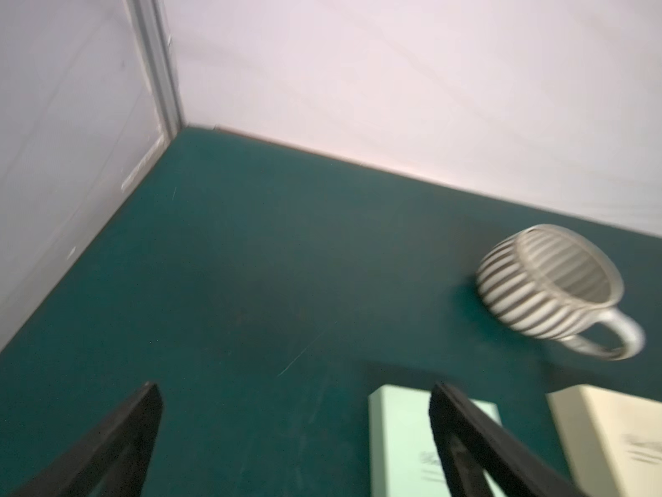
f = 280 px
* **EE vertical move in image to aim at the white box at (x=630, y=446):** Down
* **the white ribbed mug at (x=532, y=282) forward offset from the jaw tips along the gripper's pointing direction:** 0.154 m
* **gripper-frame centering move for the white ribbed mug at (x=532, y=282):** 0.217 m right, 0.059 m down
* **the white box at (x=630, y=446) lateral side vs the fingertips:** Right
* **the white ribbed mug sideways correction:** 0.217 m right
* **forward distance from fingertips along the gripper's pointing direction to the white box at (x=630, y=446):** 0.061 m
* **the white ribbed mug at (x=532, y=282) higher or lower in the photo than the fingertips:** Higher
